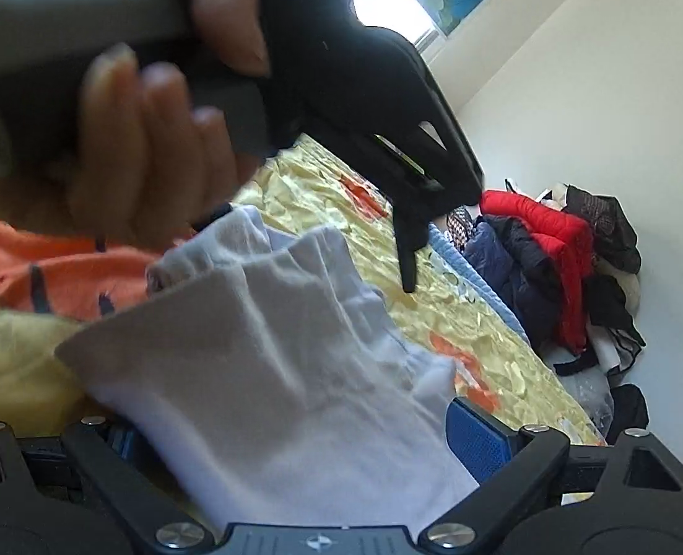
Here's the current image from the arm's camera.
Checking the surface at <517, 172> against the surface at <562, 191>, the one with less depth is the surface at <562, 191>.
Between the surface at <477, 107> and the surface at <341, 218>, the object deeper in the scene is the surface at <477, 107>.
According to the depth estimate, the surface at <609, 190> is 2.07 m from the camera.
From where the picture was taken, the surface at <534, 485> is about 0.07 m away.
